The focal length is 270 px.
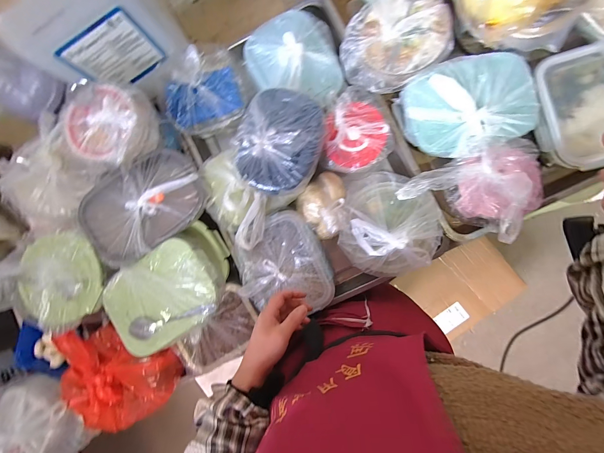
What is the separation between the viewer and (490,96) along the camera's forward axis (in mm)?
456

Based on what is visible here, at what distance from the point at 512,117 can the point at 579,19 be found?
6.23 inches

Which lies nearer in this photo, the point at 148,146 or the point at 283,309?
the point at 283,309

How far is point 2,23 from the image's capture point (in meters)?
0.384

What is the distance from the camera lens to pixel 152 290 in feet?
1.533

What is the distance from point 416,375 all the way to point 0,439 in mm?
701

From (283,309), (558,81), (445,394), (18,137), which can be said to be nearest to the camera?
(445,394)

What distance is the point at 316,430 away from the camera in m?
0.242

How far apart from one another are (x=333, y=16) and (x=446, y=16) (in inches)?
8.02

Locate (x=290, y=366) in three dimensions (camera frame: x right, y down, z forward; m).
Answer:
(-0.019, 0.223, 0.440)

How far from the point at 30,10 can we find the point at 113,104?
0.138 meters

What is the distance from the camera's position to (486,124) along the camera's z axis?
45.8 cm

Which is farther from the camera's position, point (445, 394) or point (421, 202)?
point (421, 202)

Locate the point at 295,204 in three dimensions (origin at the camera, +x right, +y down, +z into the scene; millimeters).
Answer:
(-13, -43, 543)

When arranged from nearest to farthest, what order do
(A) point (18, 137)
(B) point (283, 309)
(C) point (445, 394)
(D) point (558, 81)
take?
(C) point (445, 394)
(B) point (283, 309)
(D) point (558, 81)
(A) point (18, 137)

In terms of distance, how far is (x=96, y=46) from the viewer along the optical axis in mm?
462

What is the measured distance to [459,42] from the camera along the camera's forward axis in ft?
1.763

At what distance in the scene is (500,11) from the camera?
360mm

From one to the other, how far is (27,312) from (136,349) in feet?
0.696

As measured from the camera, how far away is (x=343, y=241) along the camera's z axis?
19.82 inches

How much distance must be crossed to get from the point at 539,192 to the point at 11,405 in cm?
100.3

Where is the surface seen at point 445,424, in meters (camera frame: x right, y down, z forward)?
(0.100, 0.138, 0.191)
